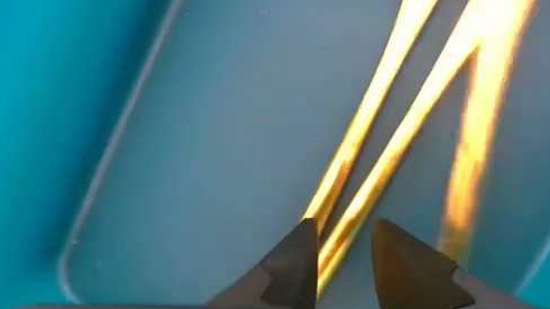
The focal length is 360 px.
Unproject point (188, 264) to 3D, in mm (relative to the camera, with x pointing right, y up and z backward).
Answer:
(-37, -48, -160)

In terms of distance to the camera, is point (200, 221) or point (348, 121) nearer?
point (348, 121)

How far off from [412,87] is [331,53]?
0.03m

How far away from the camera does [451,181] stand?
0.13 m

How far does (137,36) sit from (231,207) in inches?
3.17

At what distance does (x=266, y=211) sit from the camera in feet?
0.49

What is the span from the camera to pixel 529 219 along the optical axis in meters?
0.12

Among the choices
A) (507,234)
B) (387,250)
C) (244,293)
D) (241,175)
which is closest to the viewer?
(244,293)

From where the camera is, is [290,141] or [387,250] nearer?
[387,250]

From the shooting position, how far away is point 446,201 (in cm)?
12.6

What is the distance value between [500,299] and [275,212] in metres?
0.10

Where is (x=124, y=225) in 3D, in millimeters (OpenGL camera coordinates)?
(-67, -32, -169)

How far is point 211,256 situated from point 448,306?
11.6 centimetres

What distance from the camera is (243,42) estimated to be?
152 millimetres

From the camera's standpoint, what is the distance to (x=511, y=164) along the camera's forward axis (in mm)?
120

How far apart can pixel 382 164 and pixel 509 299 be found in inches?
3.09

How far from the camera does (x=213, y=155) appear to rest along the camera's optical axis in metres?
0.16

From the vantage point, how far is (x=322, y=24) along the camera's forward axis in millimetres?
143

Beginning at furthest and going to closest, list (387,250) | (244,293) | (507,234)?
(507,234), (387,250), (244,293)

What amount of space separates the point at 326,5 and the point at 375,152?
0.06 meters

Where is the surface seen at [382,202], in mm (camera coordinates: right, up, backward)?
(41, -18, -133)

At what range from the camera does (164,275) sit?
16.3cm
